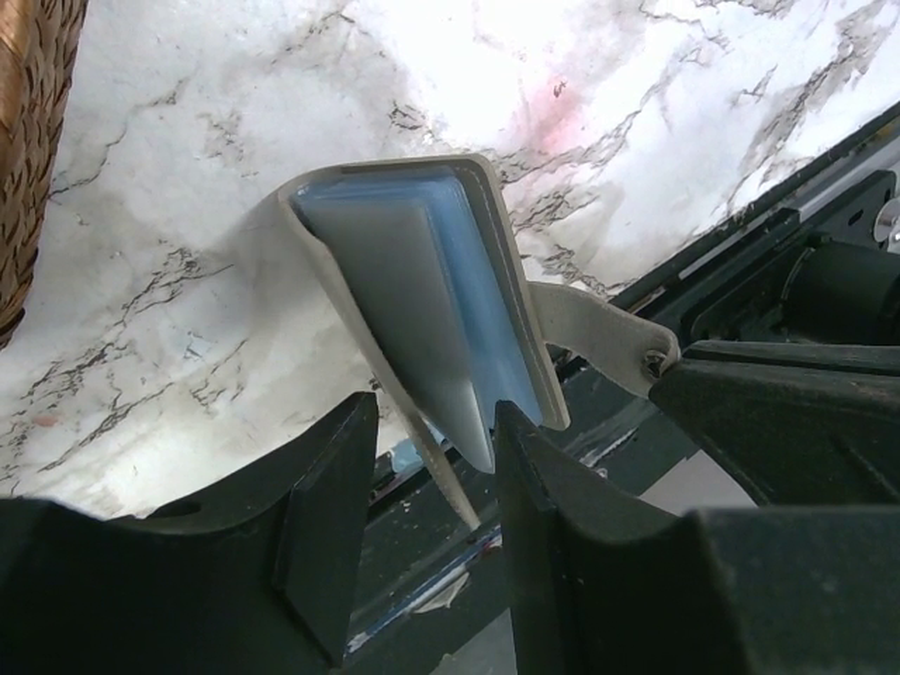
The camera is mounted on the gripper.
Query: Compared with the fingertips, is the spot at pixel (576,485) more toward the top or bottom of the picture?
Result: Bottom.
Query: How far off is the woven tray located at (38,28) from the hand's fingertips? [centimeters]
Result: 11.3 cm.
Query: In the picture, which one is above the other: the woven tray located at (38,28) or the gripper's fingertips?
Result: The woven tray located at (38,28).
